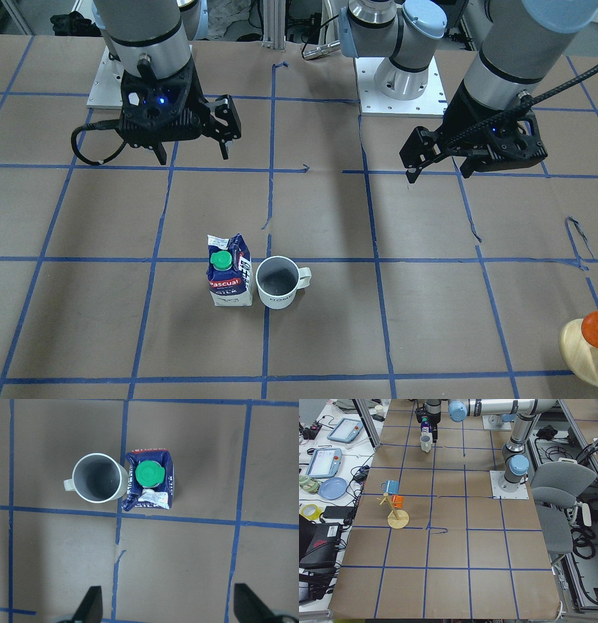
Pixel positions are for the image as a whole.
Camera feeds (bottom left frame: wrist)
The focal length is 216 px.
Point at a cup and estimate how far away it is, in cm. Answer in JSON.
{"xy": [98, 477], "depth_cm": 44.9}
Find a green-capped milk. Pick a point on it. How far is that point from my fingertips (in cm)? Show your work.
Where the fingertips would meet: at (166, 590), depth ≈ 16.0 cm
Green-capped milk: at (149, 480), depth ≈ 25.3 cm
Forward = object depth - fingertip depth = 25.3 - 16.0 = 9.3 cm
Right of the fingertips ≈ -1.4 cm
Down from the fingertips ≈ -9.4 cm
Straight-line distance = √(forward² + right² + down²) = √(9.3² + (-1.4)² + (-9.4)²) = 13.3 cm
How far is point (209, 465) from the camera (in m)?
0.434
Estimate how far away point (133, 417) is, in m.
0.436
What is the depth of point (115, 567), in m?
0.467
